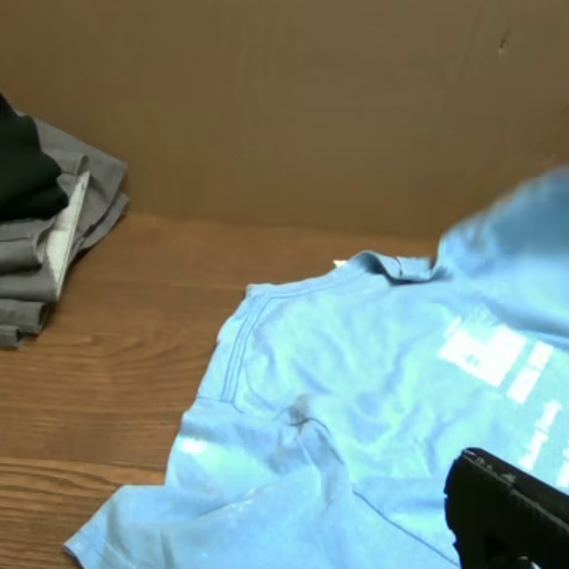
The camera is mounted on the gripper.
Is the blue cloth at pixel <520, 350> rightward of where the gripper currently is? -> Yes.
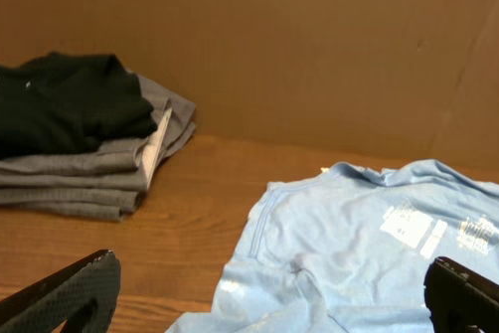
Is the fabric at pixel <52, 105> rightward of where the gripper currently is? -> No.
